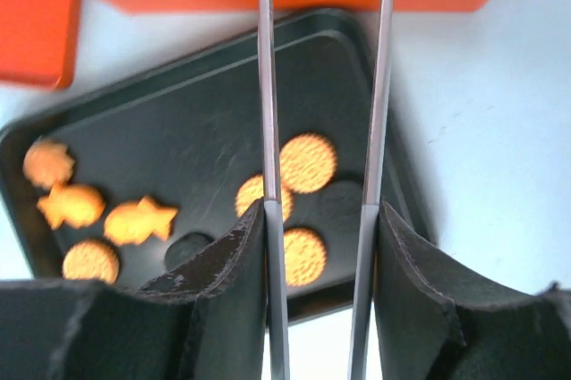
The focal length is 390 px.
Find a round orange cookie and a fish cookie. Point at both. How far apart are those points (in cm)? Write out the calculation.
Round orange cookie: pixel (90, 261), depth ≈ 34.2 cm
Fish cookie: pixel (138, 219), depth ≈ 33.3 cm
Gap in the image plane ≈ 6.2 cm
Depth gap = 34.2 - 33.3 = 0.9 cm
Total distance = √(gap in the image plane² + depth gap²) = √(6.2² + 0.9²) = 6.3 cm
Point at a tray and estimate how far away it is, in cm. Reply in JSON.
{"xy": [158, 133], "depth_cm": 34.0}
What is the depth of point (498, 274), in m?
0.333
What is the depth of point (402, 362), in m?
0.085
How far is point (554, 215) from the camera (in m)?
0.326
